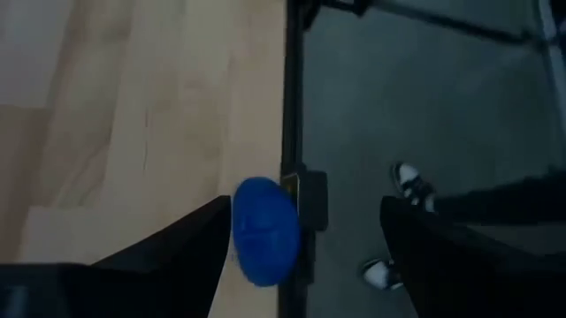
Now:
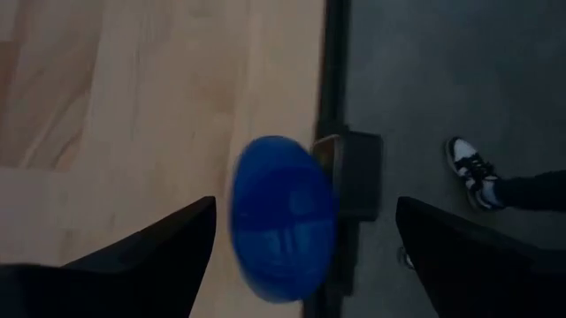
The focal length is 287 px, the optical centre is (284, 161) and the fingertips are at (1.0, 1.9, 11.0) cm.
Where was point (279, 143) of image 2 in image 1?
[261, 182]
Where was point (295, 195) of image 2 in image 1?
[274, 213]
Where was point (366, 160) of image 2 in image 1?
[317, 189]
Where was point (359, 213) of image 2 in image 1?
[314, 225]
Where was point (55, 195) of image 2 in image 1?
[81, 228]
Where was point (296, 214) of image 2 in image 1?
[275, 224]
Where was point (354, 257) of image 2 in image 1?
[313, 255]
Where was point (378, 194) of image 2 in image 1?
[327, 213]
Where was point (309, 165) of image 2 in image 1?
[281, 195]
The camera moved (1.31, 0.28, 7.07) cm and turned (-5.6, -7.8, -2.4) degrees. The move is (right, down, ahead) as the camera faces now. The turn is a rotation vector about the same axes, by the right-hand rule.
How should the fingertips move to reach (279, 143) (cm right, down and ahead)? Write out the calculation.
Match in image 1: (261, 182)
Lens distortion: small
Without the rotation = (261, 182) rotated by (5.6, 7.8, 2.4) degrees = (300, 154)
Shift in x = 300 - 279 = 21 px
Pixels from centre = 300 - 284 = 16 px
Depth = (focal length * move right - pixels from centre * move ahead) / shift = (287 * 1.31 - 16 * 7.07) / 21 = (375.97 - 113.12) / 21 = 262.85 / 21 = 12.5 cm
Right of the camera = (x - centre x) * depth / focal length = (279 - 284) * 12.5 / 287 = -0.2 cm
Down from the camera = (y - centre y) * depth / focal length = (143 - 161) * 12.5 / 287 = -0.8 cm
Offset = (right, down, depth) - fingertips = (-0.2, -0.8, 12.5) - (1.0, 1.9, 11.0) = (-1.2, -2.7, 1.5) cm
Between the fingers? no
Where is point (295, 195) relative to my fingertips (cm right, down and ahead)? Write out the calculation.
Match in image 1: (274, 213)
Lens distortion: small
Without the rotation = (274, 213) rotated by (5.6, 7.8, 2.4) degrees = (312, 185)
Shift in x = 312 - 295 = 17 px
Pixels from centre = 312 - 284 = 28 px
Depth = (focal length * move right - pixels from centre * move ahead) / shift = (287 * 1.31 - 28 * 7.07) / 17 = (375.97 - 197.96) / 17 = 178.01 / 17 = 10.5 cm
Right of the camera = (x - centre x) * depth / focal length = (295 - 284) * 10.5 / 287 = 0.4 cm
Down from the camera = (y - centre y) * depth / focal length = (195 - 161) * 10.5 / 287 = 1.2 cm
Offset = (right, down, depth) - fingertips = (0.4, 1.2, 10.5) - (1.0, 1.9, 11.0) = (-0.6, -0.7, -0.5) cm
Between the fingers? yes
